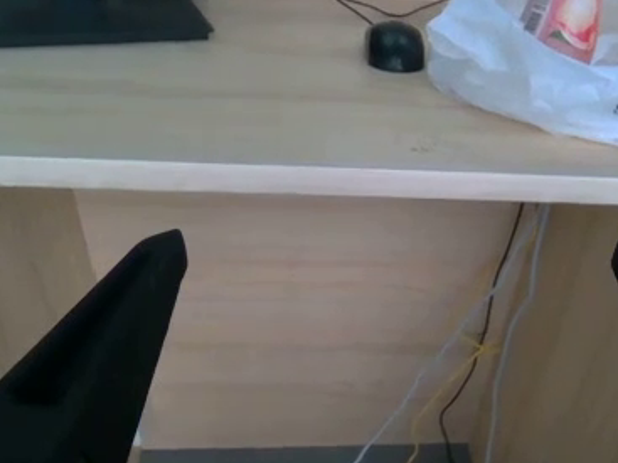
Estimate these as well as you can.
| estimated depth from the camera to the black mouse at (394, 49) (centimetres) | 49.3 |
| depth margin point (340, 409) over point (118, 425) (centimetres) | 107.6 |
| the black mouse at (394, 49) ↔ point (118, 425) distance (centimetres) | 45.6 |
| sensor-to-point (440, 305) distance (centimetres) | 99.3 |
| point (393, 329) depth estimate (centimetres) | 102.9 |
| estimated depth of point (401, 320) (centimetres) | 101.8 |
